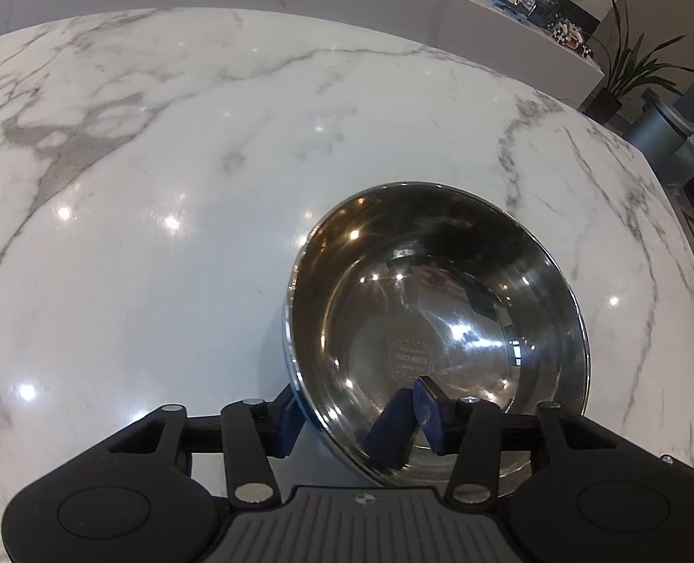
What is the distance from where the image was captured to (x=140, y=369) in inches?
6.04

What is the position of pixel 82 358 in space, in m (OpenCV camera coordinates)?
(-0.132, 0.036, 0.146)

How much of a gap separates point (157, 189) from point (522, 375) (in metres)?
0.228

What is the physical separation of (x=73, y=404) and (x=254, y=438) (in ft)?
0.413

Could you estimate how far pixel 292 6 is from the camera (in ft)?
3.387

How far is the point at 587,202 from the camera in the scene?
0.320m

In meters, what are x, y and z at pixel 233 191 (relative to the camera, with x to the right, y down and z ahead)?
(-0.069, -0.055, 0.213)

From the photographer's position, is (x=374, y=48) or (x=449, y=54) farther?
(x=449, y=54)

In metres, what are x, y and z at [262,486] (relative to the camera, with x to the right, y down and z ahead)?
(-0.016, 0.039, 0.061)

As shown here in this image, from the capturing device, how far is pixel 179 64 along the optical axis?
0.864ft

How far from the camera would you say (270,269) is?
19.5 cm

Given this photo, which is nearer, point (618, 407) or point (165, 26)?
point (618, 407)

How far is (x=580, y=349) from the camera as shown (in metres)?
0.141

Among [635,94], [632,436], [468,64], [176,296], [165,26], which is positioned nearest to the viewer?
[176,296]

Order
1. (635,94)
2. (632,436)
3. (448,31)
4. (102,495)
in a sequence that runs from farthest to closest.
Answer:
(635,94), (448,31), (632,436), (102,495)

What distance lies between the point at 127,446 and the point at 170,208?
15.8 centimetres

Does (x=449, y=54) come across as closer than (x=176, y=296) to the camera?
No

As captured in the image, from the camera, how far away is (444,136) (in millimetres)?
294

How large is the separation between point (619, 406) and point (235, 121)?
358 mm

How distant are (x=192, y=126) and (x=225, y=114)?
0.027 metres

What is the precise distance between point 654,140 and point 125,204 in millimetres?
1934

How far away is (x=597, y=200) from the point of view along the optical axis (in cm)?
33.1

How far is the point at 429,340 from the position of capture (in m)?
0.162
